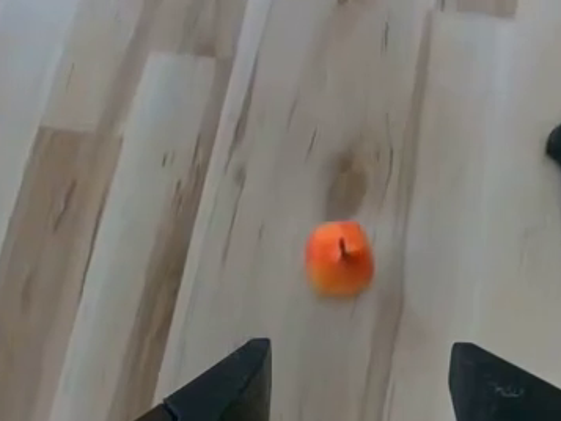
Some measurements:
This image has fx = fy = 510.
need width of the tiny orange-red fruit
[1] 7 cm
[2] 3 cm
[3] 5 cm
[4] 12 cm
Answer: 2
